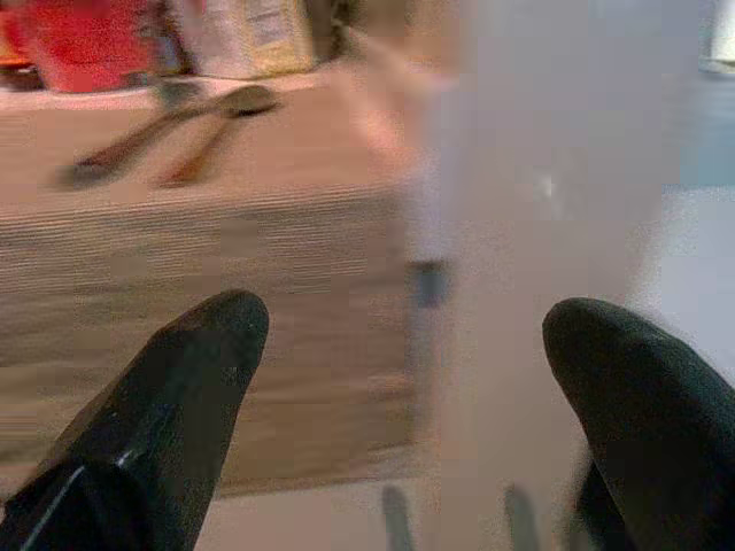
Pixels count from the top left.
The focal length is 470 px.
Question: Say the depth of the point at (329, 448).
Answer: about 24.8 centimeters

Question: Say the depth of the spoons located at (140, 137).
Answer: about 24.1 centimeters

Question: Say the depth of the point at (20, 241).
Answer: about 16.4 centimeters

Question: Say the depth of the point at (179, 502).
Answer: about 6.5 centimeters

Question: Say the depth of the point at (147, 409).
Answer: about 6.2 centimeters

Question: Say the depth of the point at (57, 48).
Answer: about 41.5 centimeters

